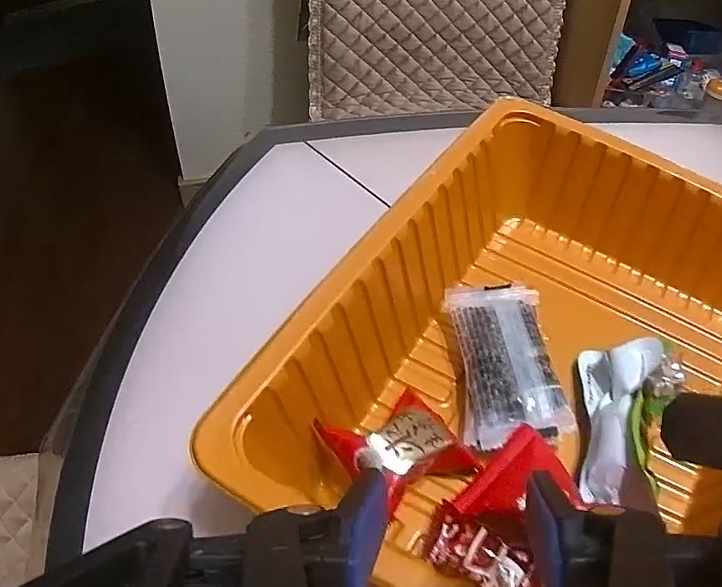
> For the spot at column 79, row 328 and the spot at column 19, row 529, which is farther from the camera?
the spot at column 79, row 328
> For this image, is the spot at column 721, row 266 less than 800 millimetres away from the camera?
yes
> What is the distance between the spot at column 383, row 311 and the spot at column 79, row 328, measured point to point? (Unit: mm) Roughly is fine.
around 1158 millimetres
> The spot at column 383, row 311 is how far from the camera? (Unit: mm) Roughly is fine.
around 283 millimetres
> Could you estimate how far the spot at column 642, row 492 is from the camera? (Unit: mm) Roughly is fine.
around 232 millimetres
